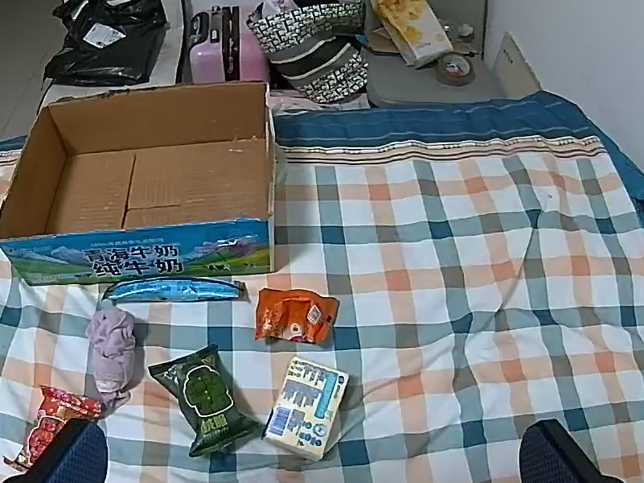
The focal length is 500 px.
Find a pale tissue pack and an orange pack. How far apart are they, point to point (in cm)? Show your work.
Pale tissue pack: at (307, 406), depth: about 48.4 cm
Orange pack: at (297, 314), depth: about 54.6 cm
Offset in the image plane: about 8.9 cm
Depth offset = 54.6 - 48.4 = 6.2 cm
Straight-line distance = sqrt(offset in the image plane^2 + depth offset^2) = sqrt(8.9^2 + 6.2^2) = 10.8 cm
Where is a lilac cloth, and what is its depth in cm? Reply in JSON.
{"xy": [114, 350], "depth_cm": 49.8}
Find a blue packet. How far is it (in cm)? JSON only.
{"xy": [173, 290], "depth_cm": 56.3}
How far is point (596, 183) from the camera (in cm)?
68.3
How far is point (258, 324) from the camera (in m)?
0.548
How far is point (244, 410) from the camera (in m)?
0.517
